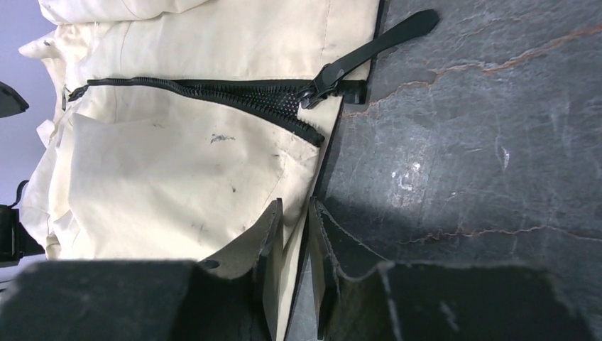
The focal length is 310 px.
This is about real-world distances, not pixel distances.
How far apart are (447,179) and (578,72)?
0.05m

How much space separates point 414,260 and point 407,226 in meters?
0.01

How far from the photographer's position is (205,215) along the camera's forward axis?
168 mm

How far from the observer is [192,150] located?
7.26 inches

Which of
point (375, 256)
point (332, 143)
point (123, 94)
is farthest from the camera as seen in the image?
point (123, 94)

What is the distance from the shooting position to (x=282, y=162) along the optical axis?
156 millimetres

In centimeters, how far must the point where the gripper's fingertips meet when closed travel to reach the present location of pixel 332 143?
3.5

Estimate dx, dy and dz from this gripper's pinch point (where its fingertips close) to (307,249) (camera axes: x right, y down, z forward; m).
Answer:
(0.006, 0.022, 0.006)

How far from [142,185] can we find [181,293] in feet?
0.55

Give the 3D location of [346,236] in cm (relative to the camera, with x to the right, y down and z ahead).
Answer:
(1.5, 2.1, 9.7)

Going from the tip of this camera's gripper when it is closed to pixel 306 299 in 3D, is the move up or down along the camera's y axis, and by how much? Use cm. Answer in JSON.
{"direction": "down", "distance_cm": 4.9}

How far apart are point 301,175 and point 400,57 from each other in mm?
67

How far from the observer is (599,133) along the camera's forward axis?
0.09m

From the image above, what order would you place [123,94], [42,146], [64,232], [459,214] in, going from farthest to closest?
1. [42,146]
2. [64,232]
3. [123,94]
4. [459,214]

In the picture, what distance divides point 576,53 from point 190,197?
0.556 ft

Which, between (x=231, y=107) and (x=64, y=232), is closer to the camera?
(x=231, y=107)

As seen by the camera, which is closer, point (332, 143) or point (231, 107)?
point (332, 143)

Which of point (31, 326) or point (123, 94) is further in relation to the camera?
point (123, 94)

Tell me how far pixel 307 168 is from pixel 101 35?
0.36m

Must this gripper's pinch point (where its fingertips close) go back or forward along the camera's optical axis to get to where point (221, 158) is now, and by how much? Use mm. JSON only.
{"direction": "forward", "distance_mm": 22}

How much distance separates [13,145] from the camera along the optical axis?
0.66 m

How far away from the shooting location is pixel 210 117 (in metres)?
0.19

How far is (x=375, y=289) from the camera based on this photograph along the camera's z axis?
0.116 feet

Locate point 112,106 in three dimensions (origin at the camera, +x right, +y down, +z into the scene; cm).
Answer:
(-19.2, -6.7, 31.3)

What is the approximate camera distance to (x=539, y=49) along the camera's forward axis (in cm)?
9.4

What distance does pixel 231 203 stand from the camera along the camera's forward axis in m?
0.16

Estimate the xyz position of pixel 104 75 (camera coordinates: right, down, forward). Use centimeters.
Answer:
(-21.5, -10.6, 33.6)
